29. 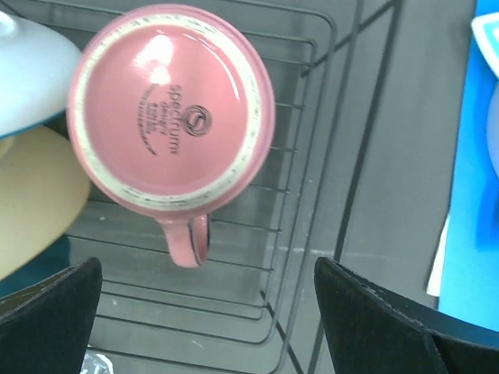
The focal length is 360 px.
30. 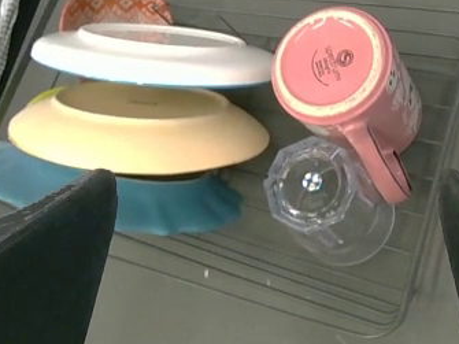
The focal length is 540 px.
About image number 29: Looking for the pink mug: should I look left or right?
left
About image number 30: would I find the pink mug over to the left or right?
right
